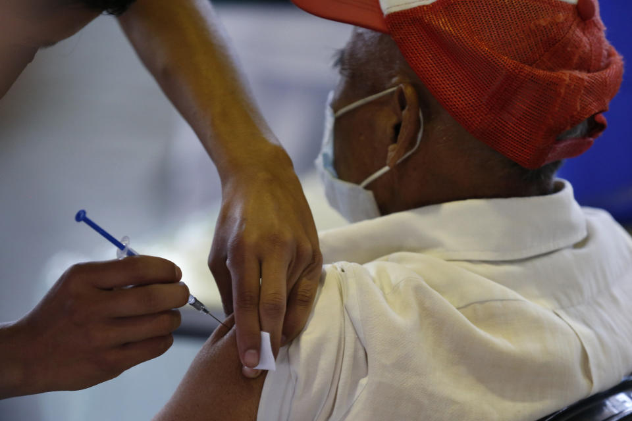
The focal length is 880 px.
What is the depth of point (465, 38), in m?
0.629
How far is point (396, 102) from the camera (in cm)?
68.9
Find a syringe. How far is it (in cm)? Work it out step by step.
Pixel: (132, 252)
Edge pixels: (77, 213), (224, 325)
Size in the image = √((224 - 77)² + (325 - 213)²) = 185 px
Real size ≈ 12.5 cm
Distance from the camera = focal length · real size / size in the image = 880 · 12.5 / 185 = 59.5 cm
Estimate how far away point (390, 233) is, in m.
0.682
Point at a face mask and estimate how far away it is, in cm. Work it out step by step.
Pixel: (343, 189)
Edge pixels: (349, 221), (353, 102)
Size in the image = √((353 - 349)² + (221 - 102)²) = 119 px
Real size ≈ 10.5 cm
Distance from the camera = focal length · real size / size in the image = 880 · 10.5 / 119 = 77.6 cm
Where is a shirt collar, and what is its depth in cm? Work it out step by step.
Pixel: (464, 229)
Edge pixels: (320, 243), (582, 219)
Size in the image = √((582 - 320)² + (243 - 219)²) = 263 px
Real size ≈ 20.2 cm
Distance from the camera = focal length · real size / size in the image = 880 · 20.2 / 263 = 67.6 cm
